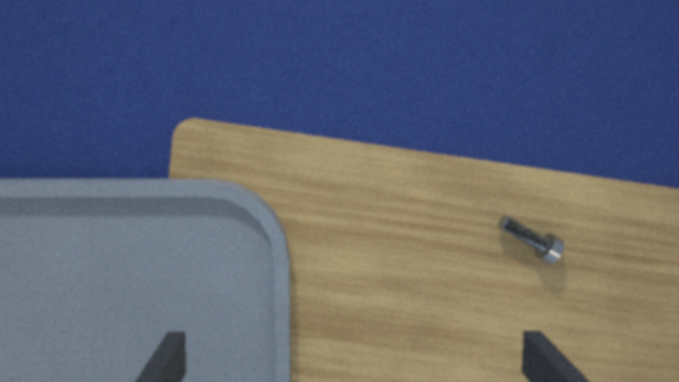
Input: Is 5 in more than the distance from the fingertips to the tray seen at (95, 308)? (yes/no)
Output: no
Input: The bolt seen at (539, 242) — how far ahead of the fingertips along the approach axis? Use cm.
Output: Approximately 12.9 cm.
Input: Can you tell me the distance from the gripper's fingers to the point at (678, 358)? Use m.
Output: It measures 0.251 m.
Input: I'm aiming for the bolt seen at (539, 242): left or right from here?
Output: Easy: right.
